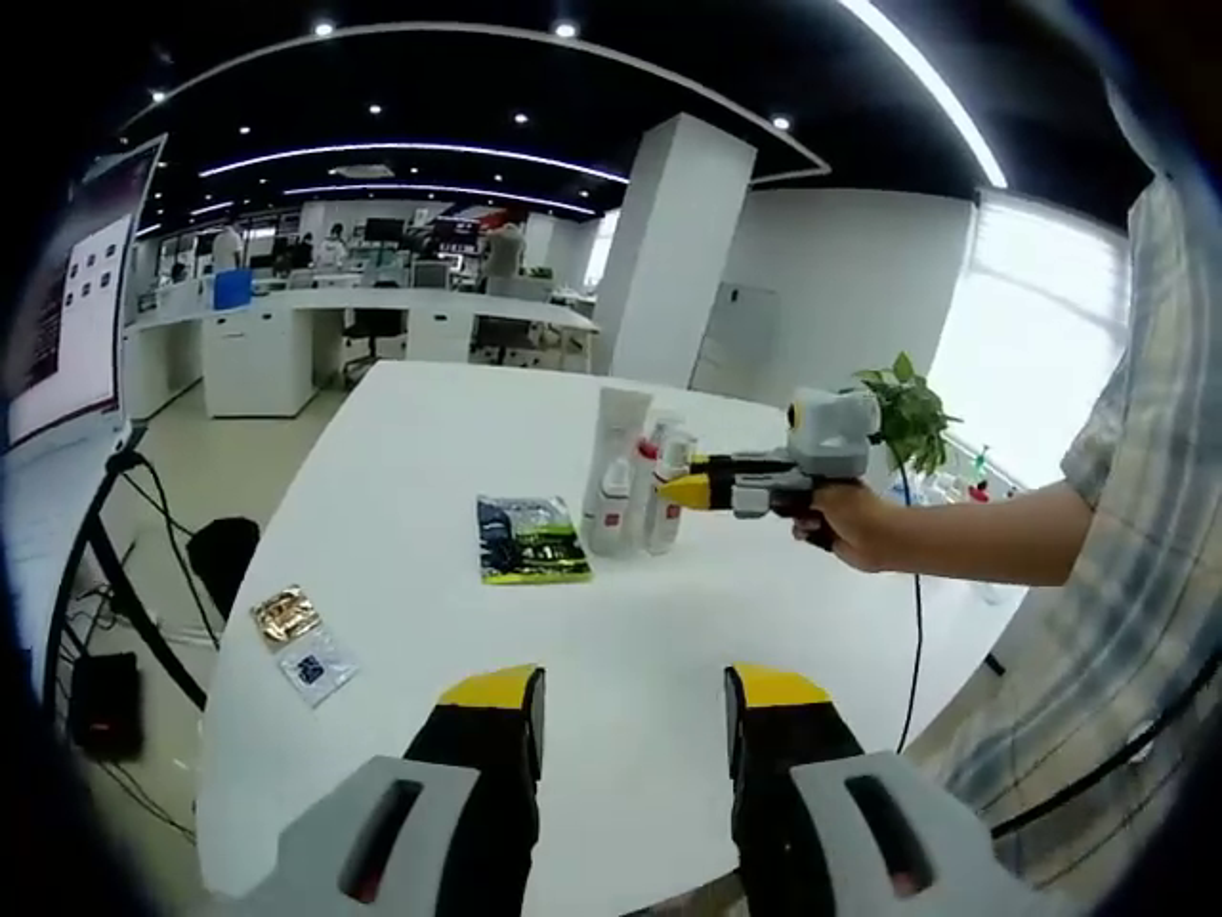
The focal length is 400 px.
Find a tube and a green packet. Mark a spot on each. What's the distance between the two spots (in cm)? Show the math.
Tube: at (621, 425), depth ≈ 42.6 cm
Green packet: at (529, 539), depth ≈ 44.9 cm
Offset in the image plane ≈ 16.4 cm
Depth offset = 44.9 − 42.6 = 2.3 cm
Straight-line distance = √(offset in the image plane² + depth offset²) = √(16.4² + 2.3²) = 16.6 cm
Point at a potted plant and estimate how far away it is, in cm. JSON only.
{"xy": [898, 402], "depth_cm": 87.6}
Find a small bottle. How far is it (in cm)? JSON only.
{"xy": [610, 509], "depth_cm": 43.4}
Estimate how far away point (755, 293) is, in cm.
314.7
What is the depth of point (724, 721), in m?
0.30
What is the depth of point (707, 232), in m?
2.48
